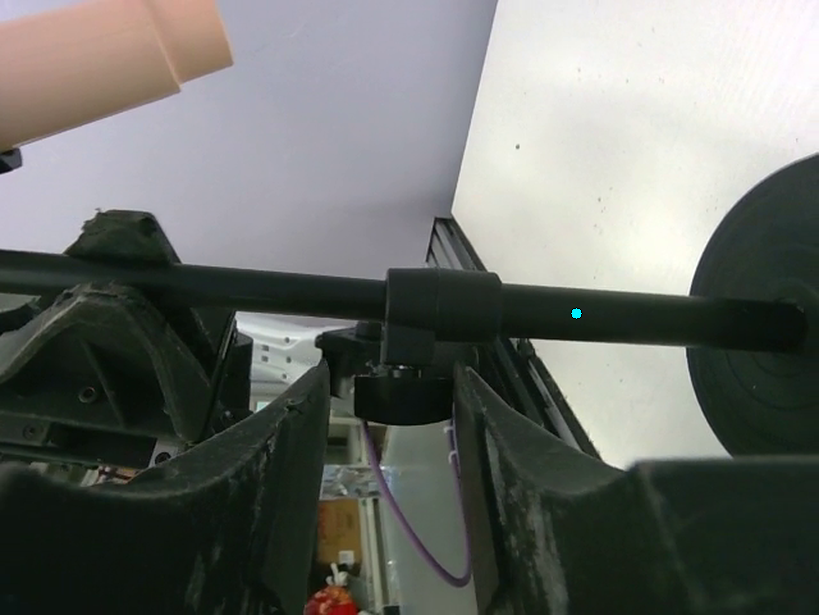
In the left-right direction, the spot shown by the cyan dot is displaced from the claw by 5.2 cm to the right.
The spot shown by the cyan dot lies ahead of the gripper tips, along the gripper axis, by 0.8 cm.
